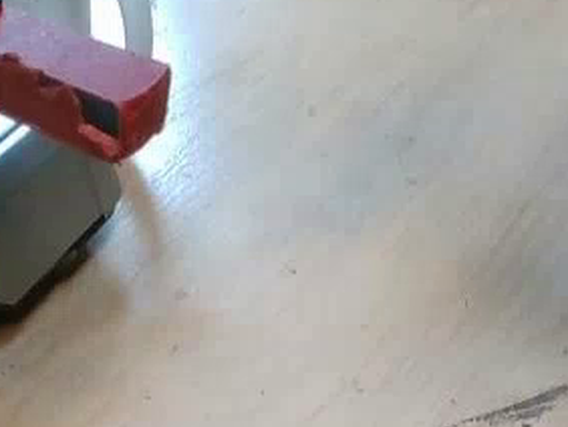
Roughly how far is the wooden table at pixel 361,311 from the spot at 77,301 in the actual scene?
Options: 70 millimeters | 99 millimeters
99 millimeters
Please report the distance between the lens and the wooden table at pixel 361,311.
Options: 428 millimeters | 299 millimeters | 209 millimeters
428 millimeters
I need to know which is nearer the camera, the spot at 508,389 or the spot at 389,11.
Options: the spot at 508,389 | the spot at 389,11
the spot at 508,389
What distance is there between the spot at 230,101 and the spot at 508,389?
Options: 340 millimeters | 193 millimeters | 601 millimeters
193 millimeters
Along the viewing direction, how far away is the spot at 230,101?
Options: 532 millimeters | 253 millimeters
532 millimeters
Which one's nearer, the spot at 343,144 or the spot at 77,301?
Options: the spot at 343,144 | the spot at 77,301
the spot at 77,301
